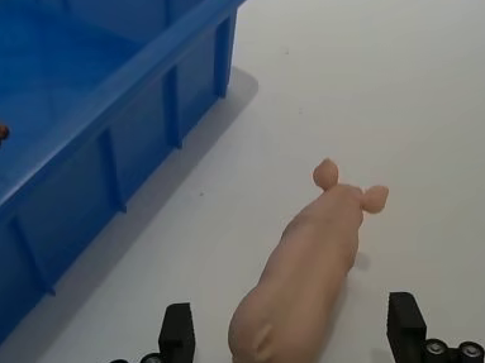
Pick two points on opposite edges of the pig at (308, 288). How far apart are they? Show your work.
Actual size ≈ 2.8 cm
Edge pixels: (264, 270), (339, 301)
Size in pixels = sqrt((339 - 264)^2 + (301 - 270)^2) = 81 px
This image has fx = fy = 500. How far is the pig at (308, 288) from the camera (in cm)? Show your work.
Distance = focal length * actual size / size in pixels = 500 * 2.8 / 81 = 17.3 cm
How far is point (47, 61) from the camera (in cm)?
28.0
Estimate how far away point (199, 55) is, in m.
0.234
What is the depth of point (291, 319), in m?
0.152
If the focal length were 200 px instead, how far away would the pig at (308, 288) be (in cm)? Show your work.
Distance = focal length * actual size / size in pixels = 200 * 2.8 / 81 = 6.9 cm
